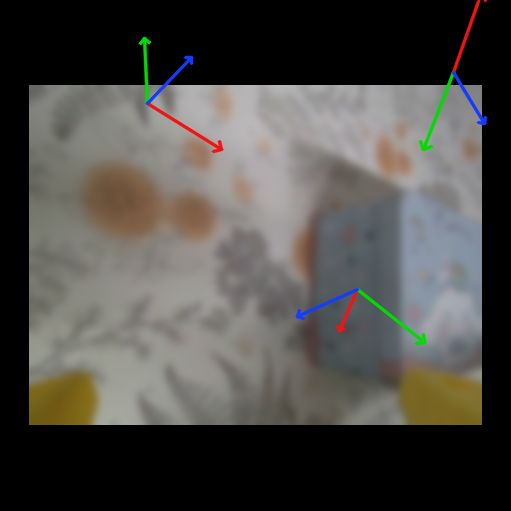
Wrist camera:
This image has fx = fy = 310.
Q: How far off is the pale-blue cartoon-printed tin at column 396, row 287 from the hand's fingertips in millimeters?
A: approximately 132 millimeters
